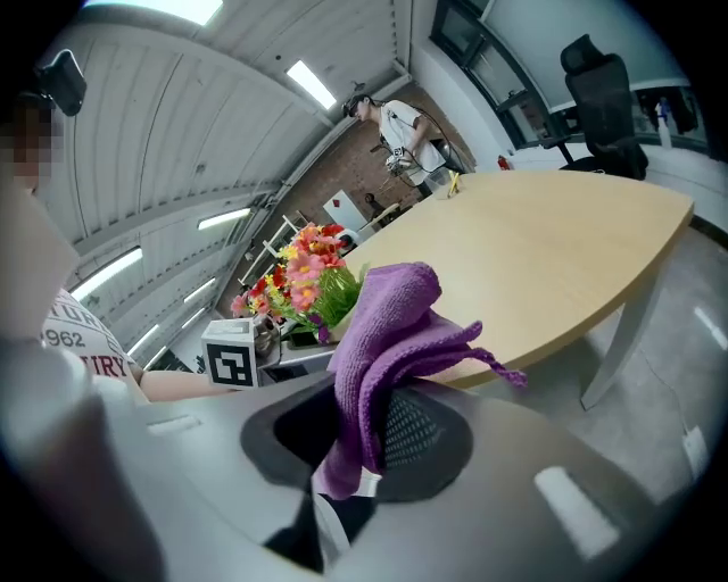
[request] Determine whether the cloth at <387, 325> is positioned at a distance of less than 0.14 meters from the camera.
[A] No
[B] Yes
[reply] B
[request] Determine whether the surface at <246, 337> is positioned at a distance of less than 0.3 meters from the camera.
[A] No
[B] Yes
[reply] B
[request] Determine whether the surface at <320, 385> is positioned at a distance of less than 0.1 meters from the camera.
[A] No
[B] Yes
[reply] B
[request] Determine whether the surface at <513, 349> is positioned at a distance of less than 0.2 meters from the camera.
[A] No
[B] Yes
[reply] B
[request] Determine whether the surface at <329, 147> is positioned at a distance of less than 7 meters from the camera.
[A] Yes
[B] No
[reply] A
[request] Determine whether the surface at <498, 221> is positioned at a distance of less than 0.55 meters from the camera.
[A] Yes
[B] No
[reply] A
